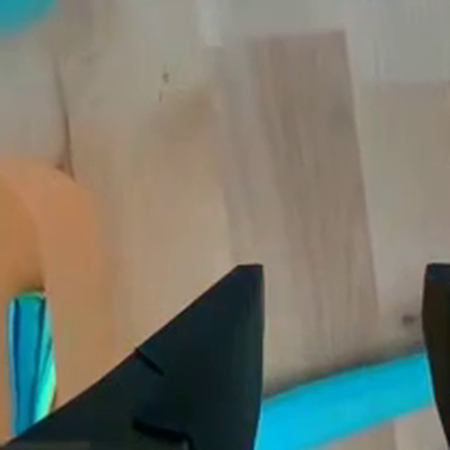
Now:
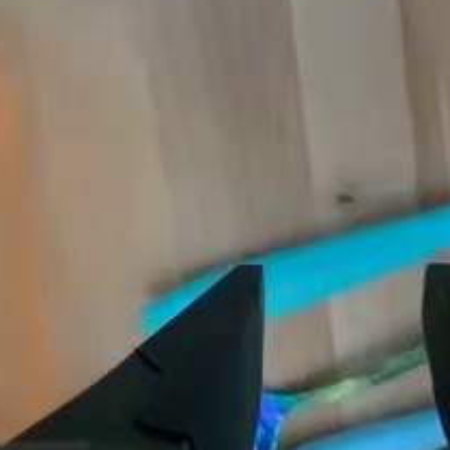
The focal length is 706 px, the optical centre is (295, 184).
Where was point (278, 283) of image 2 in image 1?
[344, 401]
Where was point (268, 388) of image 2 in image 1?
out of view
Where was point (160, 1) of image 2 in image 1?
[239, 138]
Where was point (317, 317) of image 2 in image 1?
[382, 435]
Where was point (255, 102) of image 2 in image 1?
[324, 230]
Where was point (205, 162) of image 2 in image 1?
[277, 285]
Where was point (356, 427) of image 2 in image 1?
out of view
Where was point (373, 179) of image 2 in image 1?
hidden
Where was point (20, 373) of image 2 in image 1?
out of view
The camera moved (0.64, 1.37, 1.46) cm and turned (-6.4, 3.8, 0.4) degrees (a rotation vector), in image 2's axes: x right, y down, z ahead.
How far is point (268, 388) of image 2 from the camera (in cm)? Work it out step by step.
Same point in image 1: out of view, so can't triangulate
Depth ≈ 22.9 cm
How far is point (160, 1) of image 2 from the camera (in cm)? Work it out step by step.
Same point in image 1: (239, 138)
Lens distortion: small
With the camera's turn undone = (239, 138) rotated by (6.4, -3.8, -0.4) degrees = (190, 58)
Shift in y = 58 - 1 = 57 px
Pixels from centre = 58 - 184 = -126 px
Depth = (focal length × move down - pixels from centre × move ahead) / shift = (706 × 1.37 - (-126) × 1.46) / 57 = (967.22 - (-183.96)) / 57 = 1151.18 / 57 = 20.2 cm
